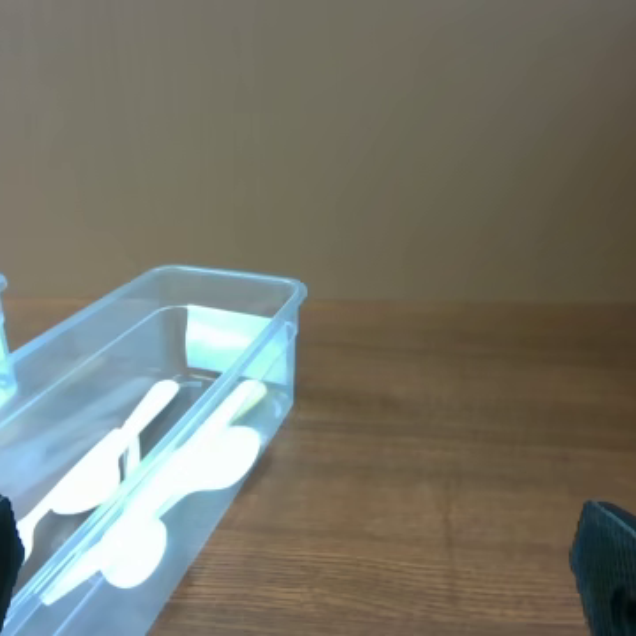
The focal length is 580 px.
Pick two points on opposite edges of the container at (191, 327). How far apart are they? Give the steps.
Real size ≈ 13.7 cm
Opposite edges: (13, 397), (188, 564)
Size in pixels = √((188 − 13)² + (564 − 397)²) = 242 px
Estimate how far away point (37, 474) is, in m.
0.36
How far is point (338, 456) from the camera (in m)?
0.39
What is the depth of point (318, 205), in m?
0.58
